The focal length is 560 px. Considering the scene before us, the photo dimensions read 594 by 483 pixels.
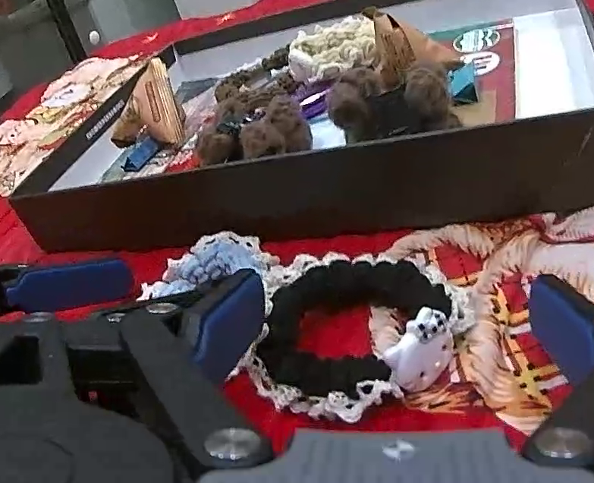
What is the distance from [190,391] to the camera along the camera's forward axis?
7.4 cm

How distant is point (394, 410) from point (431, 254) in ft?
0.245

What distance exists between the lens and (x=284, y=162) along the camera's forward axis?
21.3 centimetres

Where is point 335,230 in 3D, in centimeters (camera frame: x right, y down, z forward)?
(1.6, -0.4, 23.0)

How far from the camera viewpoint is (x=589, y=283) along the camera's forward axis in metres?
0.164

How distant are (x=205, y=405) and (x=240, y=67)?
38.8 centimetres

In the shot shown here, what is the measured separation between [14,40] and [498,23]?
184.1 cm

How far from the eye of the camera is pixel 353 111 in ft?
0.739

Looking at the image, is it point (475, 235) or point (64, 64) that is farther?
point (64, 64)

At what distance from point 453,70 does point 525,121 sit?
0.410ft

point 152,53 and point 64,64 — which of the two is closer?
point 152,53

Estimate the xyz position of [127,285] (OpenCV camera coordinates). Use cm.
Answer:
(-6.9, 1.9, 22.2)

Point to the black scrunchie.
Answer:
(354, 330)

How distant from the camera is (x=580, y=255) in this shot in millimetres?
173

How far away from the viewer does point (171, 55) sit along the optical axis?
0.446 metres

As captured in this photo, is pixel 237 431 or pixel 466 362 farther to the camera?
pixel 466 362

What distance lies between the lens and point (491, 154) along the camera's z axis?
0.183 m

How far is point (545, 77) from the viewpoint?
255 millimetres
